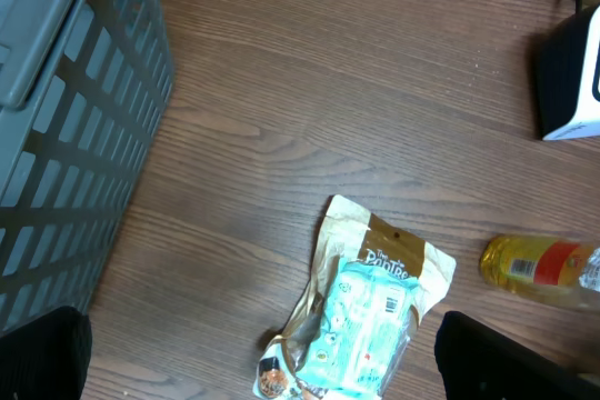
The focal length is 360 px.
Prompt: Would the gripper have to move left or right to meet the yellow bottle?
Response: Right

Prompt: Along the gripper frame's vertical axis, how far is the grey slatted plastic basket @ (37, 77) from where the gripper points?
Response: Up by 54 mm

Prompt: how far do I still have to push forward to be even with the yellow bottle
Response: 184 mm

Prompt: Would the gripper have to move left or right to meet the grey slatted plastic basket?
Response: Left

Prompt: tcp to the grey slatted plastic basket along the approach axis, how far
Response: 76 mm

